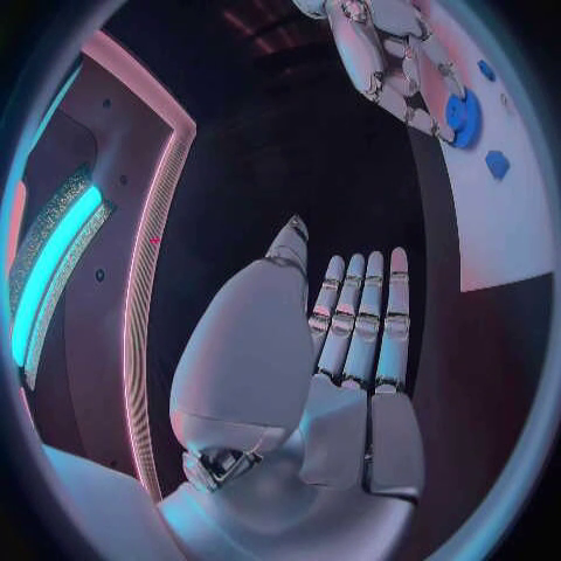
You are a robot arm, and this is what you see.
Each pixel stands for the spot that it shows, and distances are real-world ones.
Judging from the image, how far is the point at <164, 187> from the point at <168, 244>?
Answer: about 45 cm
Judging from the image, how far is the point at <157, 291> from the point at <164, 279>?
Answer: about 15 cm
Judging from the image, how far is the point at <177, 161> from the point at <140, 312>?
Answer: about 116 cm
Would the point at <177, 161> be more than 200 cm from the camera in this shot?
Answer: no
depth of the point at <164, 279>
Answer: about 106 cm
